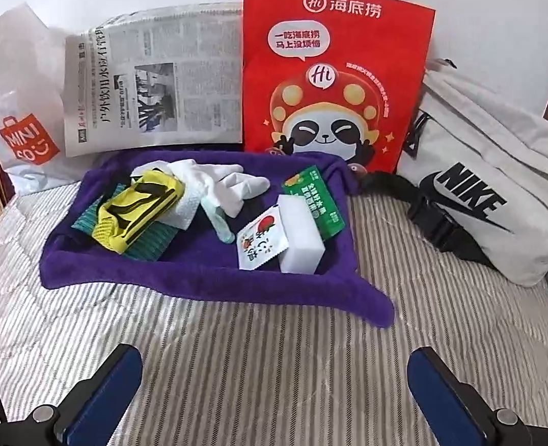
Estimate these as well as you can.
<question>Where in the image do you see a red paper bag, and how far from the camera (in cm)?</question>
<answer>(334, 74), 36 cm</answer>
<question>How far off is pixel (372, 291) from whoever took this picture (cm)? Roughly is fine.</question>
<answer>28 cm.</answer>
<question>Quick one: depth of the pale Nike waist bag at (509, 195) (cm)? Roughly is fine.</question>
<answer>30 cm.</answer>
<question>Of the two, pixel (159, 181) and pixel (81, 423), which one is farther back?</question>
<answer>Pixel (159, 181).</answer>
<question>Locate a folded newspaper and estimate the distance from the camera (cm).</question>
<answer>(151, 83), 39 cm</answer>
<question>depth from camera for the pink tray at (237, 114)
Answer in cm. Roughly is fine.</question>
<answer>This photo doesn't show any pink tray.</answer>
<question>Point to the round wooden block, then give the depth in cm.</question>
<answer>I can't see the round wooden block here.</answer>
